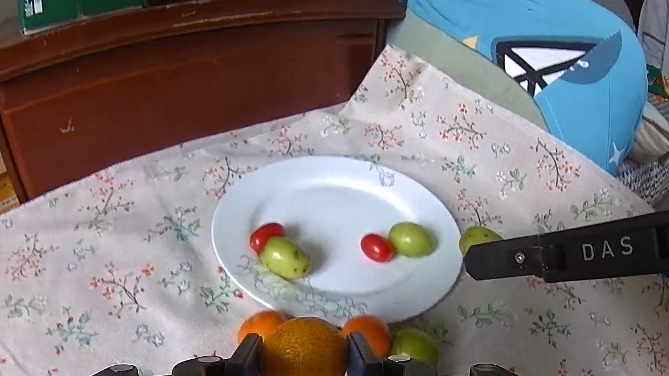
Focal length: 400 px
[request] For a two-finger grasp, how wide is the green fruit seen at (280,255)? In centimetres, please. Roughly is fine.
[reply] I'd estimate 4 centimetres.
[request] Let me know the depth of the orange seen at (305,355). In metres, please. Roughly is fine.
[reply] Looks like 0.13 metres.
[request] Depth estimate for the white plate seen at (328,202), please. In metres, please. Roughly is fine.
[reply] Close to 0.37 metres.
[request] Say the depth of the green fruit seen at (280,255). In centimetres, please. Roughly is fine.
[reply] I'd estimate 28 centimetres.
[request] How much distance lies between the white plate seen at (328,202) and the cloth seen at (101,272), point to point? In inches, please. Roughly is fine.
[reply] Around 8 inches, point to point.
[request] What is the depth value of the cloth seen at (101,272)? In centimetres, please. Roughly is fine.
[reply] Looks like 29 centimetres.
